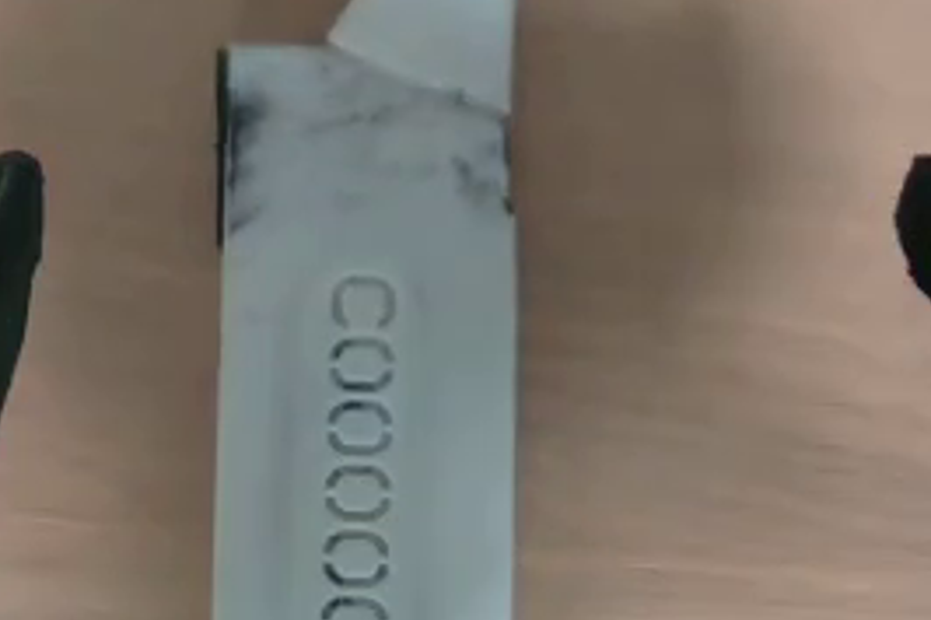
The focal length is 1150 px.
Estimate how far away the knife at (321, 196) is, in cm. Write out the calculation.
True span ≈ 4.3 cm
Endpoints: (217, 193), (511, 204)
Span in pixels = √((511 − 217)² + (204 − 193)²) = 294 px
Depth = focal length × true span / span in pixels = 1150 × 4.3 / 294 = 16.8 cm
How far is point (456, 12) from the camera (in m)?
0.18
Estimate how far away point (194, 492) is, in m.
0.18
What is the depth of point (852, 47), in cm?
20.5
